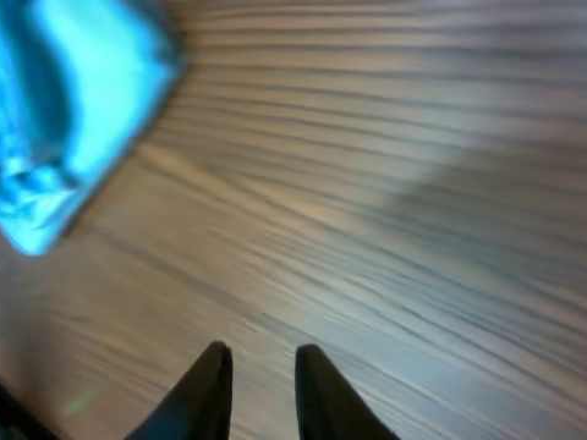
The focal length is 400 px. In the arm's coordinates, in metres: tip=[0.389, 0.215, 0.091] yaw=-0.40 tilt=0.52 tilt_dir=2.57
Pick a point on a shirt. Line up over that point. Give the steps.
Shirt: pixel (22, 111)
Going straight down, the gripper lands at: (372, 232)
Error right in the image: about -0.176 m
Error up in the image: about 0.048 m
Image right, in the arm's axes = (cos(yaw), sin(yaw)) = (cos(-0.40), sin(-0.40)) = (0.921, -0.389)
Image up, in the arm's axes = (-sin(yaw), cos(yaw)) = (0.389, 0.921)
Move = error right * image right + error up * image up = -0.176 * (0.921, -0.389) + 0.048 * (0.389, 0.921) = (-0.143, 0.113) m
New position = tip + move = (0.389, 0.215) + (-0.143, 0.113) = (0.246, 0.328) m
Distance to move = sqrt((-0.143)^2 + 0.113^2) = 0.182 m
Lined up to begin with (within 0.02 m)? 0.182 >= 0.02, so no
